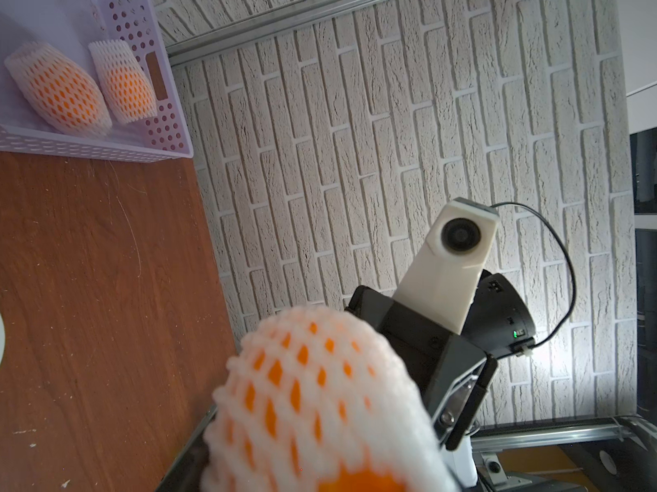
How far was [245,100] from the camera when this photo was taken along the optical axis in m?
0.647

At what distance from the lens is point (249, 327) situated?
0.719m

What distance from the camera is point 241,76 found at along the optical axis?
2.102 ft

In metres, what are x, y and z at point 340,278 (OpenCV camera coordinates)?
(0.026, 0.077, 0.692)

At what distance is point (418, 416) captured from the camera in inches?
3.40

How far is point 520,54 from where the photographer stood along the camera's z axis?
0.609 meters

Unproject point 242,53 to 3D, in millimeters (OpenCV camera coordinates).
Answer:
(-200, -413, 635)

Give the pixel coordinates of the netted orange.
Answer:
[320,396]

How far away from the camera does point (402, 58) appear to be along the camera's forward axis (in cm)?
62.0

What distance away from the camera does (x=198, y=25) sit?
0.586 m

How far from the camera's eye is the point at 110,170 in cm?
37.9

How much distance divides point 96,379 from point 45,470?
0.083 m

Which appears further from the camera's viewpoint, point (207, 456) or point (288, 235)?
point (288, 235)

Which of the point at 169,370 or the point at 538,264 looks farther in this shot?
the point at 538,264

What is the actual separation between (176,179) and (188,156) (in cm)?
11.3

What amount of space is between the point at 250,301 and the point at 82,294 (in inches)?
16.69

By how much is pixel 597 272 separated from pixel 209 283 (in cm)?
86.1

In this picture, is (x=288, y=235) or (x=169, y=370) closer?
(x=169, y=370)
